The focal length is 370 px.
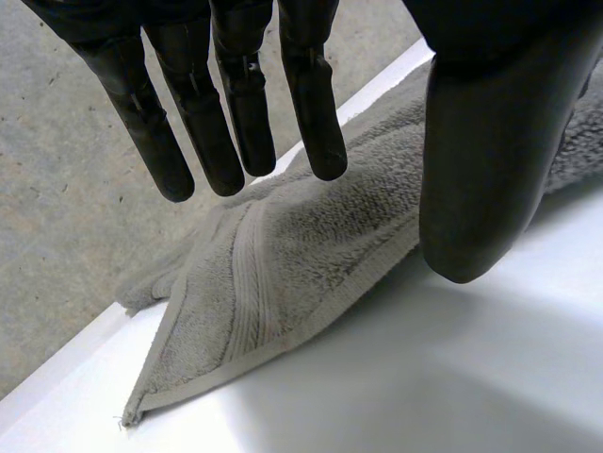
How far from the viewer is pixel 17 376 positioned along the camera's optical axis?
45.1 centimetres

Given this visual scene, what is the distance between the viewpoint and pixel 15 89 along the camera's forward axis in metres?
0.44

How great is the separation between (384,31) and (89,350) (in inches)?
28.06

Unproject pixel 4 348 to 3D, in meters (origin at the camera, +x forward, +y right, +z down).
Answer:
(0.445, -0.362, 0.144)

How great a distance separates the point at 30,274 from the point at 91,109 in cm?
22.2

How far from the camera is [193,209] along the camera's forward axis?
547mm

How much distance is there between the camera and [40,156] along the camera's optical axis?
1.493 feet

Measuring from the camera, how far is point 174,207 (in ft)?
1.75

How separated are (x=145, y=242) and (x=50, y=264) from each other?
0.379 ft

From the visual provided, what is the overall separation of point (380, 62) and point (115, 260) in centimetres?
57.8

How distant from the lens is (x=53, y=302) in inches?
18.37

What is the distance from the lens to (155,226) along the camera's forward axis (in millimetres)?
523

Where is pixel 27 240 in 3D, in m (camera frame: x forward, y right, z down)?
(0.452, -0.339, 0.013)

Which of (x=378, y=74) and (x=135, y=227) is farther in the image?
(x=378, y=74)

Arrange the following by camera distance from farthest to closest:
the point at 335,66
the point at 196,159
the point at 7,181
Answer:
1. the point at 335,66
2. the point at 196,159
3. the point at 7,181

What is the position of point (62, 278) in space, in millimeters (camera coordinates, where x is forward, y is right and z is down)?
(471, -308, 63)

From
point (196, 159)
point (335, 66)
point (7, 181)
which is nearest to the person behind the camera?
point (7, 181)

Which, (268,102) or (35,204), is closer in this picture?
(35,204)

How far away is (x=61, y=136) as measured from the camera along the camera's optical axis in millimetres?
465

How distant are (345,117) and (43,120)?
42.1cm

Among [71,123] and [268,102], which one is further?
[268,102]

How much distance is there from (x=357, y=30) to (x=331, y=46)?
0.07 meters

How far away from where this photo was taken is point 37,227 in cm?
45.7
